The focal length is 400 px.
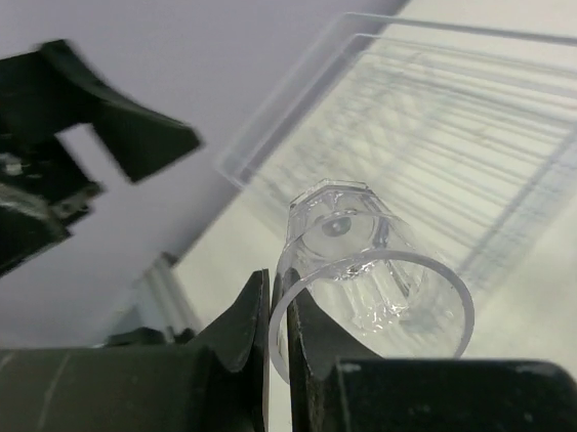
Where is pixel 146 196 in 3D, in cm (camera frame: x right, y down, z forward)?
(-25.1, -3.5, 70.7)

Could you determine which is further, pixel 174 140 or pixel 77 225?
pixel 77 225

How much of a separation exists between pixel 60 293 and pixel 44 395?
809 millimetres

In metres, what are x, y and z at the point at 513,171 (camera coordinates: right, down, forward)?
(0.253, -0.050, 0.454)

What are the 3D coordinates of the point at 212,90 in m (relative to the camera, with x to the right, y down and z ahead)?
(-0.125, -0.206, 0.664)

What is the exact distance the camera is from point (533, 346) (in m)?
0.365

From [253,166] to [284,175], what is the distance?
0.096m

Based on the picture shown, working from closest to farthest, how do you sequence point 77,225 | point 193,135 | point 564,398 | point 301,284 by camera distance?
point 564,398 → point 301,284 → point 193,135 → point 77,225

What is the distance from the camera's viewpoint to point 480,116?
51.2cm

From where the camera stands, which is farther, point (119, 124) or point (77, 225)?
point (77, 225)

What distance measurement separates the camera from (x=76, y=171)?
0.803ft

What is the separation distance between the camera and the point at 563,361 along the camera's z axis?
0.348m

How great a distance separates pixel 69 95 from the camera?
0.789ft

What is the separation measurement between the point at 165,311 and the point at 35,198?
550 mm

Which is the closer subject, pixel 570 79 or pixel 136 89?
pixel 570 79

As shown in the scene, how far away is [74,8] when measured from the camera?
0.514m

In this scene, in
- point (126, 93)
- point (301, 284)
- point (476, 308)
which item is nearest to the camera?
point (301, 284)

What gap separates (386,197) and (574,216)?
0.207 meters

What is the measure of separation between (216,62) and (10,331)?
601 mm

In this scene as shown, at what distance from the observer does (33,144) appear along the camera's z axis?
225 mm

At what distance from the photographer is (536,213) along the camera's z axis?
1.374ft

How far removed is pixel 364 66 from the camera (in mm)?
686

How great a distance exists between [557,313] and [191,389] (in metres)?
0.426
